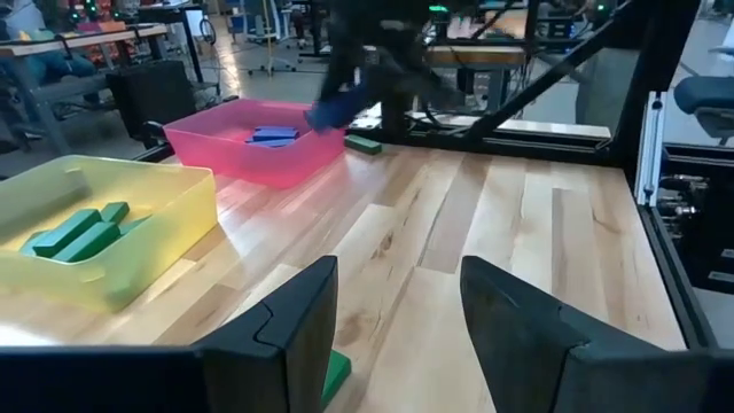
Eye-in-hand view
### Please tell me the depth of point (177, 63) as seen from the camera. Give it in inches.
129.2 inches

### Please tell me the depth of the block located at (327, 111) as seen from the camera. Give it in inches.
14.0 inches

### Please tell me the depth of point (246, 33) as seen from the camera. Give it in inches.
190.2 inches

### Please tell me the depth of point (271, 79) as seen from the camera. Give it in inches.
187.7 inches

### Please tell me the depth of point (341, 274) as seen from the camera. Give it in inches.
14.8 inches

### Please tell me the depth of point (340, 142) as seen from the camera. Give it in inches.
24.7 inches

